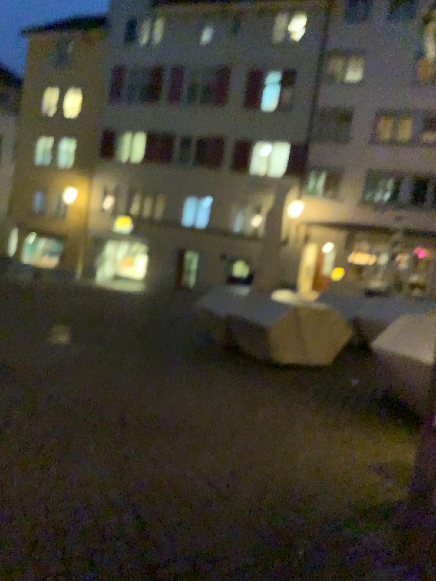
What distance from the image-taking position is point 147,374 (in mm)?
4828

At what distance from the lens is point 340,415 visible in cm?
417

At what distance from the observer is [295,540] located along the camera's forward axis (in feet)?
7.56

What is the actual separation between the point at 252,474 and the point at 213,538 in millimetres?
734

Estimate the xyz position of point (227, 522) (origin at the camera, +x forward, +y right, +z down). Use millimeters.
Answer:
(2387, 48, 1156)

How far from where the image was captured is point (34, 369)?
4.66 meters

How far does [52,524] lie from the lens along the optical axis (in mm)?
2217

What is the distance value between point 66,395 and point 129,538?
2092mm

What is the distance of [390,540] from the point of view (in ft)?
7.78

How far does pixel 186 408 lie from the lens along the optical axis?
3969 millimetres

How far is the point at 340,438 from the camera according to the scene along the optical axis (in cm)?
365

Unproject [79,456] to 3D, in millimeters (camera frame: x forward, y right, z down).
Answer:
(2941, -824, 1030)

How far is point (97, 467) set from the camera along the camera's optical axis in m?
2.81

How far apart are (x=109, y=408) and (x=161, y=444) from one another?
0.77 metres

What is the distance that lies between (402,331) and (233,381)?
1699mm

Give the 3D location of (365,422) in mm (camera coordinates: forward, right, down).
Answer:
(4055, 1224, 1139)
